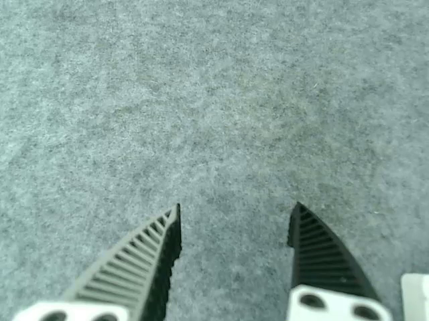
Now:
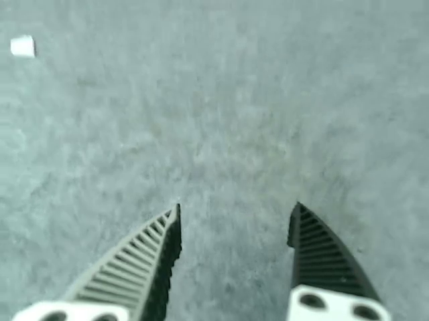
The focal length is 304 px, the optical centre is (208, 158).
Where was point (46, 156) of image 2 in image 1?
[22, 114]
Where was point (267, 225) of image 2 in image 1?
[282, 204]
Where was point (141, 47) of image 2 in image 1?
out of view
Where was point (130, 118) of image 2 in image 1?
[120, 66]
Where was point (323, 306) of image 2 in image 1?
on the gripper
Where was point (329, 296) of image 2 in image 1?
on the gripper
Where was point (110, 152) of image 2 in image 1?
[97, 112]
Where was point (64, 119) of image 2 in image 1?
[39, 66]
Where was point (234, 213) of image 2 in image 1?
[247, 190]
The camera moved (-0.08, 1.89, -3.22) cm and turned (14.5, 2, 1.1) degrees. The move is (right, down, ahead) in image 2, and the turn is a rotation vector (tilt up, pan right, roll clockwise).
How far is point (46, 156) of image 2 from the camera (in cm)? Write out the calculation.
In image 1: (22, 114)
Lens distortion: small
Corrected for the turn = (22, 114) rotated by (-14.5, -2, -1.1) degrees = (8, 195)
Parallax in y = 195 − 156 = 39 px
Pixels from centre = 195 − 158 = 37 px
Depth = (focal length × move down − pixels from centre × move ahead) ÷ parallax = (304 × 1.89 − 37 × (-3.22)) ÷ 39 = (574.56 − (-119.14)) ÷ 39 = 693.7 ÷ 39 = 17.8 cm
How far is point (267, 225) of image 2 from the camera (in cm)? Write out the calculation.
In image 1: (282, 204)
Lens distortion: small
Corrected for the turn = (282, 204) rotated by (-14.5, -2, -1.1) degrees = (278, 285)
Parallax in y = 285 − 225 = 60 px
Pixels from centre = 285 − 158 = 127 px
Depth = (focal length × move down − pixels from centre × move ahead) ÷ parallax = (304 × 1.89 − 127 × (-3.22)) ÷ 60 = (574.56 − (-408.94)) ÷ 60 = 983.5 ÷ 60 = 16.4 cm
